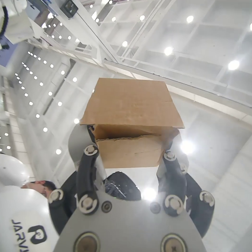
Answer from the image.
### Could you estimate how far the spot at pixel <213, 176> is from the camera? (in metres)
3.600 m from the camera.

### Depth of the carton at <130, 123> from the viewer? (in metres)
The carton at <130, 123> sits about 0.093 m away.

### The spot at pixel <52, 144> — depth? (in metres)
The spot at pixel <52, 144> sits about 5.460 m away.

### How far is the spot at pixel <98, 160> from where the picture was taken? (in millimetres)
It's roughly 90 mm from the lens.

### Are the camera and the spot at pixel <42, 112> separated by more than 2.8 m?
yep

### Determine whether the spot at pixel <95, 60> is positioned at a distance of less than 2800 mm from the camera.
nope

